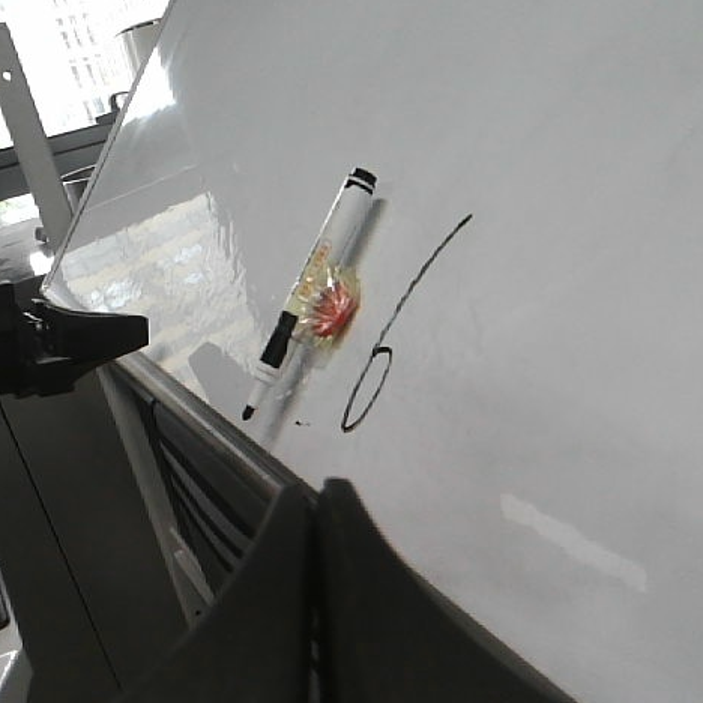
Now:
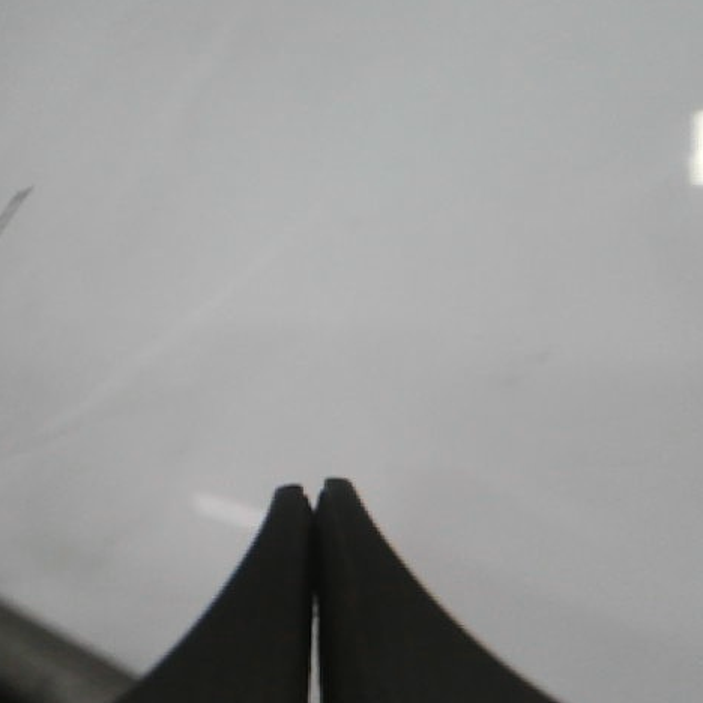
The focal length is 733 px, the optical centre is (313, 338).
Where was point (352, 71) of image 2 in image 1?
out of view
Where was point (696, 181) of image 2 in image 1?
out of view
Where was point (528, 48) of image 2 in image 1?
out of view
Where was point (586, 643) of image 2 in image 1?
out of view
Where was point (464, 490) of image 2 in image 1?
out of view
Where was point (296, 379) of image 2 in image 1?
out of view
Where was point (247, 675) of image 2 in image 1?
on the gripper
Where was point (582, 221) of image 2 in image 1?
out of view
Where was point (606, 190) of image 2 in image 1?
out of view
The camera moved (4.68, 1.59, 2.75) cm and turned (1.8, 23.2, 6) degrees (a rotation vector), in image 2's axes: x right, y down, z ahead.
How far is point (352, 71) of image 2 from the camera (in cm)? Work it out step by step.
Same point in image 1: out of view, so can't triangulate
Depth by eye ≈ 22.4 cm
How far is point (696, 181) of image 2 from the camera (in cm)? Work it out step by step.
Same point in image 1: out of view, so can't triangulate
Depth by eye ≈ 16.1 cm
